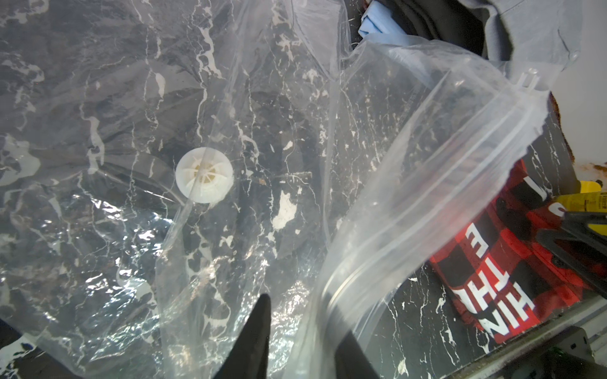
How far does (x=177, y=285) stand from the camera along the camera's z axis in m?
0.193

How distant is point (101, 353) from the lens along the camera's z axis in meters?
0.171

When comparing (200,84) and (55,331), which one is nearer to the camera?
(55,331)

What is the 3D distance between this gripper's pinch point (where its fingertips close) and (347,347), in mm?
34

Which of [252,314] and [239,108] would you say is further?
[239,108]

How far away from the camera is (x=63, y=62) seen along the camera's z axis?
199 mm

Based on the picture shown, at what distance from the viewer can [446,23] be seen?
0.868ft

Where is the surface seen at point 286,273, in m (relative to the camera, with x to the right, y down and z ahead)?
(-0.012, 0.088, 0.226)

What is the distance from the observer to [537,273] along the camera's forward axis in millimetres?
245

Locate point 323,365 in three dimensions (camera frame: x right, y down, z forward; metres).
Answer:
(0.009, 0.063, 0.079)

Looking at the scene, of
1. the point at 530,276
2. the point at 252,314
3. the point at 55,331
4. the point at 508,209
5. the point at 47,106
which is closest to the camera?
the point at 252,314

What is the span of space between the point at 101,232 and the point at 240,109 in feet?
0.561

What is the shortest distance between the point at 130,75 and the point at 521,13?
1.340 feet

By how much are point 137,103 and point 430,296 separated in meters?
0.407

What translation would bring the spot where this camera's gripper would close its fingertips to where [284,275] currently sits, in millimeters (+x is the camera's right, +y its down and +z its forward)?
(-15, 39, 129)

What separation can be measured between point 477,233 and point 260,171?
0.284m

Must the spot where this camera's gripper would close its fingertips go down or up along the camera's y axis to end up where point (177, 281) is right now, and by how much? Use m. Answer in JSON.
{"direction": "down", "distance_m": 0.031}

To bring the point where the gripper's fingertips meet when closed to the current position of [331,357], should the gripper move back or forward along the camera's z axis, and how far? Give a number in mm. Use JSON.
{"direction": "back", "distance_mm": 22}

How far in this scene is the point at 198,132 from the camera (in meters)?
0.225

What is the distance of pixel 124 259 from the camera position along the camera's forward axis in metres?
0.186

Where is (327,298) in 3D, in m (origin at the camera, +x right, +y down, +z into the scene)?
(0.012, 0.044, 0.087)

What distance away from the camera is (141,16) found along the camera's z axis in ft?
0.750

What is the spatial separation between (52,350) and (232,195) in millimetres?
174

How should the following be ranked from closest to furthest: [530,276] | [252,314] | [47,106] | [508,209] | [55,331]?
[252,314] → [55,331] → [47,106] → [530,276] → [508,209]

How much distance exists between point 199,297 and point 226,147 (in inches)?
5.55

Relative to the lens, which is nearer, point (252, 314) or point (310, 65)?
point (252, 314)

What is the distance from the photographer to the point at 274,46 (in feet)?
0.890
